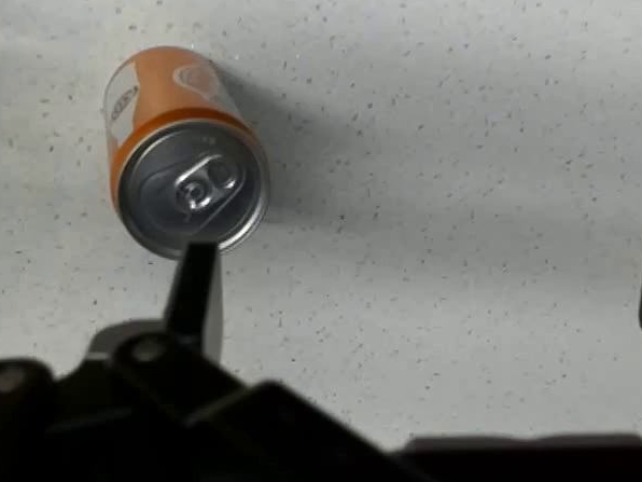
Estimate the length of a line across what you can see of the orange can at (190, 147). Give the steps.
Actual span ~ 5.1 cm
Edge pixels: (110, 164), (255, 135)
Span in pixels = sqrt((255 - 110)**2 + (164 - 135)**2) = 148 px
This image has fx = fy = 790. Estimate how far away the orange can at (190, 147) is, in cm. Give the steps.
Depth = focal length * actual span / span in pixels = 790 * 5.1 / 148 = 27.2 cm
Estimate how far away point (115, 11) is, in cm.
34.5
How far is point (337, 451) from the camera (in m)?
0.08
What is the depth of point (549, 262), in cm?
45.6
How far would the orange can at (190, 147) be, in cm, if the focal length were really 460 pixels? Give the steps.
Depth = focal length * actual span / span in pixels = 460 * 5.1 / 148 = 15.9 cm
